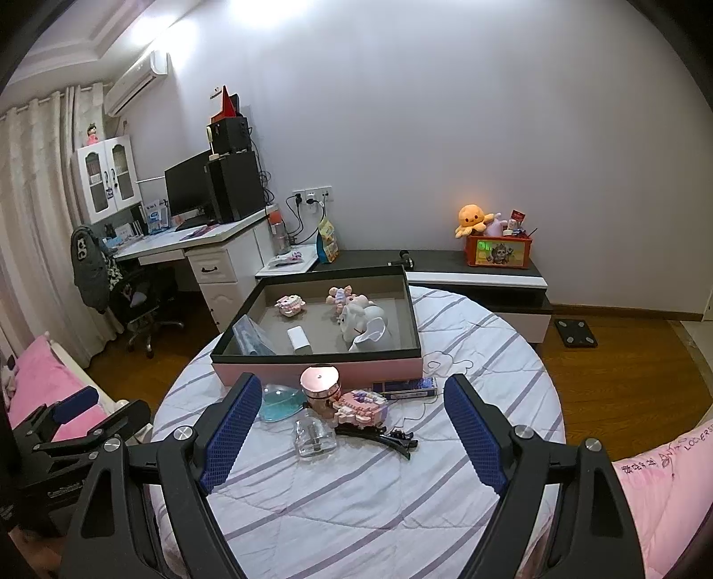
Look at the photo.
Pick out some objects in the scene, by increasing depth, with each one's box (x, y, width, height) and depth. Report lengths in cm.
- black hair clip: [335, 423, 83, 37], 25.5 cm
- clear glass bottle: [295, 411, 42, 47], 27.6 cm
- pink lidded jar: [300, 366, 41, 53], 29.0 cm
- teal transparent container: [259, 384, 48, 38], 32.0 cm
- white small box: [287, 326, 26, 29], 36.9 cm
- white plush toy: [338, 295, 49, 51], 38.5 cm
- pink black open box: [211, 266, 211, 124], 50.9 cm
- orange octopus plush: [455, 204, 40, 34], 116.4 cm
- black bathroom scale: [554, 318, 44, 30], 122.6 cm
- black computer monitor: [164, 150, 47, 66], 145.7 cm

